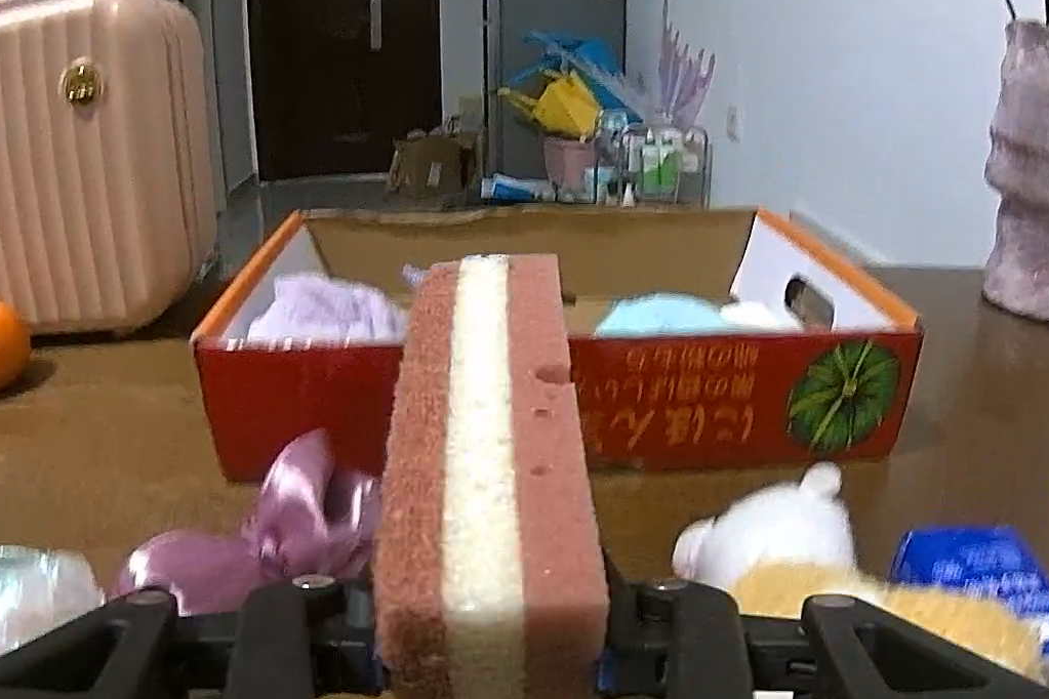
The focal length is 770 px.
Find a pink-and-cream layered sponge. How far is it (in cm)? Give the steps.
Pixel: (488, 487)
Edge pixels: (380, 516), (595, 503)
Size in pixels = √((595 − 380)² + (516 − 503)²) = 215 px
True size ≈ 3.1 cm
Depth = focal length × true size / size in pixels = 770 × 3.1 / 215 = 11.1 cm
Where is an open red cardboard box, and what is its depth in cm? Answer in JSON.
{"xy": [703, 395], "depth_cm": 32.2}
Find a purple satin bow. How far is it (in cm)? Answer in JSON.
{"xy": [283, 533], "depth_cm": 22.9}
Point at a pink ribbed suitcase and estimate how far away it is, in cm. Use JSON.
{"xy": [16, 159], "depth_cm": 42.2}
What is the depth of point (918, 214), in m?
1.06
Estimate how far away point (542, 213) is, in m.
0.52
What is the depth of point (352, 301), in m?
0.34
